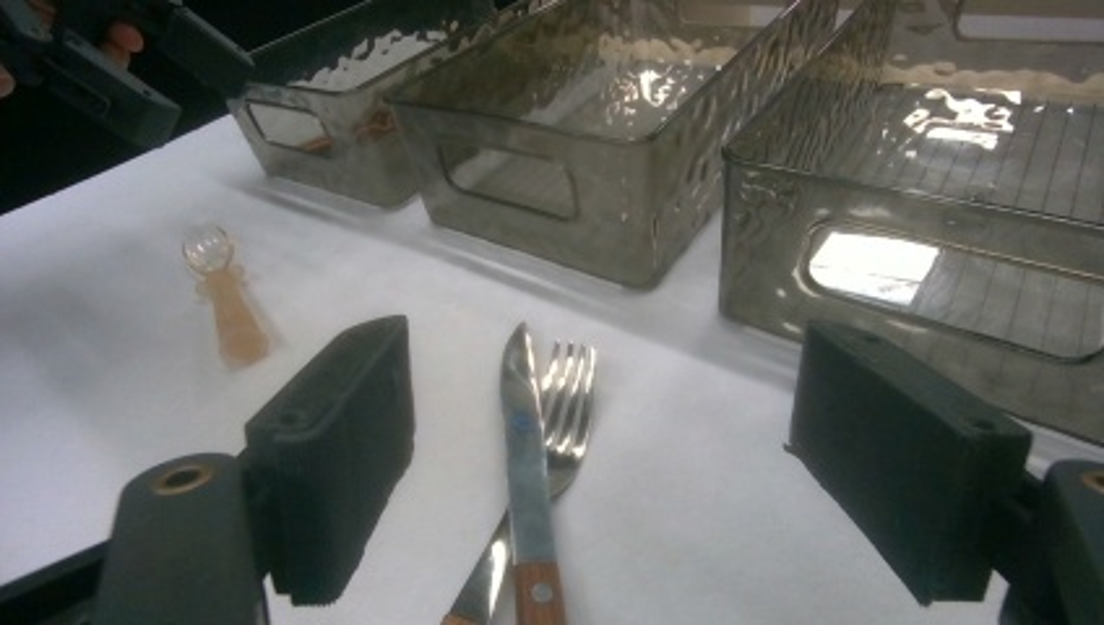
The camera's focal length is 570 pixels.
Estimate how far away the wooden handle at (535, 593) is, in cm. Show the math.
Physical size ≈ 1.4 cm
Edges: (515, 595), (562, 592)
Apparent size = √((562 - 515)² + (595 - 592)²) = 47 px
Distance = focal length × physical size / apparent size = 570 × 1.4 / 47 = 17.0 cm
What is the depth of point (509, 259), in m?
0.299
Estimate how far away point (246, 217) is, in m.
0.377
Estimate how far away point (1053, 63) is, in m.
0.324
